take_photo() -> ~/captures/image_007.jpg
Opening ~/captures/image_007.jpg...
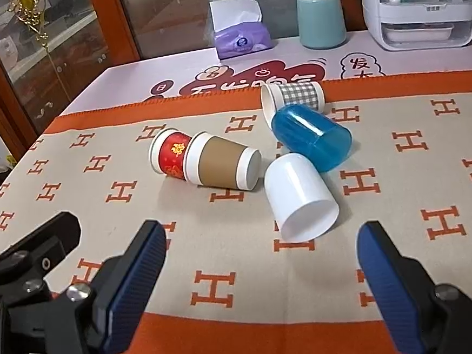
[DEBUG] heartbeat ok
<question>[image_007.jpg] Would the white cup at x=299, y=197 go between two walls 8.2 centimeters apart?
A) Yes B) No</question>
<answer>A)</answer>
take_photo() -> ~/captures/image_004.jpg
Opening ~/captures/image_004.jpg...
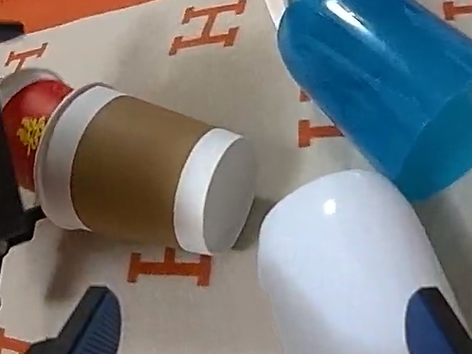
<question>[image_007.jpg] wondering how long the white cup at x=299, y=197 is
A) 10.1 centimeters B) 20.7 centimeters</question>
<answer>A)</answer>
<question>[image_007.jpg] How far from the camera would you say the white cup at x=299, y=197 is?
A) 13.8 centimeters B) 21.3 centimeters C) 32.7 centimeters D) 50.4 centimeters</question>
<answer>C)</answer>
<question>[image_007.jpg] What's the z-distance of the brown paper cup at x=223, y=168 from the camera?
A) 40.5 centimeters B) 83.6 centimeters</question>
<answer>A)</answer>
